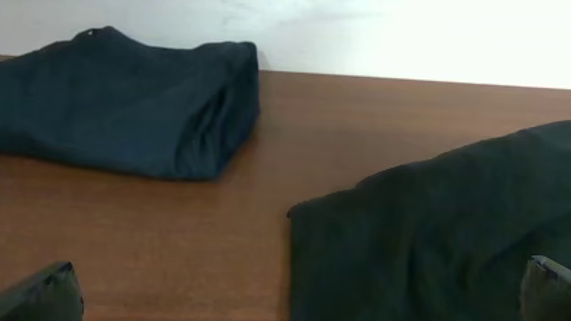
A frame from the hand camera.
<question>What forward distance along the approach axis separates the fingertips from the navy garment at (105, 102)? Reply in plain English.</question>
<answer>Along the tool axis, the navy garment at (105, 102) sits beyond the tool tip by 31.8 cm.</answer>
<question>Should the hand be moved left or right to match up with the navy garment at (105, 102)? Reply in plain English.</question>
<answer>To center on the navy garment at (105, 102), the arm must translate left.</answer>
